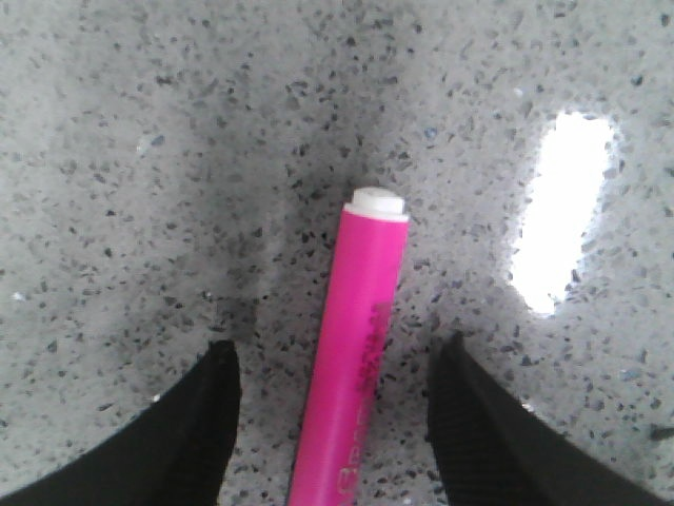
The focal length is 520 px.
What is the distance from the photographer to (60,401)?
0.14m

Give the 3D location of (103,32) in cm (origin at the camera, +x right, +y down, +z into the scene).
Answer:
(-6.0, -5.1, 13.3)

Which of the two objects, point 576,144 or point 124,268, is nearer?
point 576,144

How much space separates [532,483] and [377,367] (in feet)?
0.18

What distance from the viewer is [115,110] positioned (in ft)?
0.44

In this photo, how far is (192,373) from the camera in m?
0.10

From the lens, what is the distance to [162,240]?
0.14m

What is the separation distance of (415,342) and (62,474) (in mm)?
82

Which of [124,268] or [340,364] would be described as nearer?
[340,364]

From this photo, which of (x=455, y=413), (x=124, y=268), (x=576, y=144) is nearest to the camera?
(x=455, y=413)

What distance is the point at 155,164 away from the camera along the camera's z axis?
0.13m

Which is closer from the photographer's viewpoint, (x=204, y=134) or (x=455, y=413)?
(x=455, y=413)

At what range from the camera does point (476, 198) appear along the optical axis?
4.82 inches

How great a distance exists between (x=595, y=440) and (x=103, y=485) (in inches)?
4.28

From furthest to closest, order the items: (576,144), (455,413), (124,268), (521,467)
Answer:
(124,268) > (576,144) > (455,413) > (521,467)

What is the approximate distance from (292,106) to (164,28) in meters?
0.04

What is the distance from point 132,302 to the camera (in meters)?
0.14

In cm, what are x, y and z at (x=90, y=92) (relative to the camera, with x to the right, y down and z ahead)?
(-6.4, -3.6, 13.5)

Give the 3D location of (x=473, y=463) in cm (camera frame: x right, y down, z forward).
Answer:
(2.3, 3.9, 8.8)

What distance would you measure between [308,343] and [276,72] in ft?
0.22

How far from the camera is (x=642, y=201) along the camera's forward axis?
0.384 feet

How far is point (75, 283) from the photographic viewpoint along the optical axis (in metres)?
0.14

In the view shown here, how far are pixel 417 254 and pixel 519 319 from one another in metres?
0.03
